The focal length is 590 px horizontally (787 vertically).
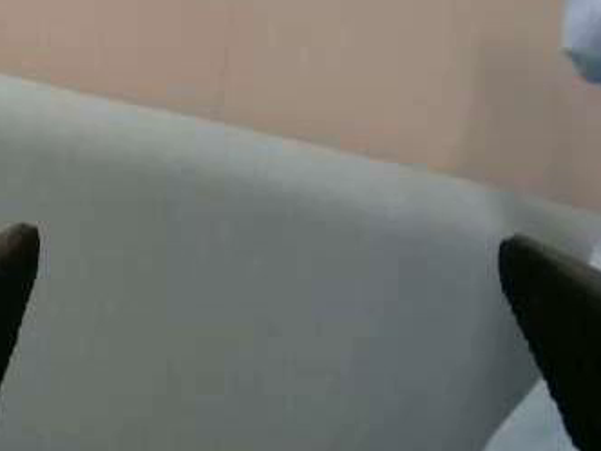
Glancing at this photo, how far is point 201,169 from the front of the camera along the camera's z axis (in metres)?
0.293

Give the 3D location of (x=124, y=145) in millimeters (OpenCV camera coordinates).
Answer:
(-88, -30, 285)

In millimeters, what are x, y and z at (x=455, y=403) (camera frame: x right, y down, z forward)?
(86, 75, 342)

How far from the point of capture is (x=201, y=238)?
11.66 inches

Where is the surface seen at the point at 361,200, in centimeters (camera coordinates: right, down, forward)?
(3.0, -1.0, 31.4)

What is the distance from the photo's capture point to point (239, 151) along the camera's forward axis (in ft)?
0.986

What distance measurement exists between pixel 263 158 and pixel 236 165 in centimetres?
1.5

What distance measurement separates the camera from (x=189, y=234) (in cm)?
29.5

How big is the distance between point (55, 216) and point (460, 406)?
234mm

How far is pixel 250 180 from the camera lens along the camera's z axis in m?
0.299

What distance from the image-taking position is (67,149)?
0.279 metres

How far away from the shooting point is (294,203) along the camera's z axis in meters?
0.304

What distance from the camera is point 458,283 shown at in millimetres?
329

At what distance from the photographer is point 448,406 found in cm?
34.3
